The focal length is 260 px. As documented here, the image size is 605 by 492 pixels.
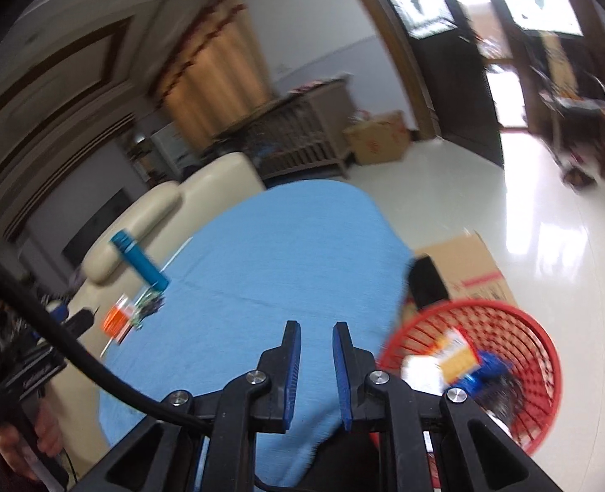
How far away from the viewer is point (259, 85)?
2.68 meters

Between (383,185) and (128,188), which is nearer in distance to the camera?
(383,185)

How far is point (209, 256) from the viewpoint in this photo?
0.70m

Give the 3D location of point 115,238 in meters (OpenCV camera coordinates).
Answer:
(-0.527, -0.030, 0.579)

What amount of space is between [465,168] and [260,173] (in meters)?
2.14

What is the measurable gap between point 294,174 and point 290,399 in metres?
2.66

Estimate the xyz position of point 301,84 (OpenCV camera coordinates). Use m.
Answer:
(-0.033, -1.814, 2.448)

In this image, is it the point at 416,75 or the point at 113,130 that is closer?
the point at 416,75

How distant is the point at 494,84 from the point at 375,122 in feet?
4.54

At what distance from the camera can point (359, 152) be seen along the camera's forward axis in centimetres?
219.6

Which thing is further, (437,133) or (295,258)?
(437,133)

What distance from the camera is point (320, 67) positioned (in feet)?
7.15

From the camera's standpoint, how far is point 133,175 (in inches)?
154.88

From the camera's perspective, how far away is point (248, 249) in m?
0.60

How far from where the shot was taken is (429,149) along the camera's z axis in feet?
6.54

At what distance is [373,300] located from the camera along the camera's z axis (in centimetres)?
31.8

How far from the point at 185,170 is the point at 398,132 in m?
3.71
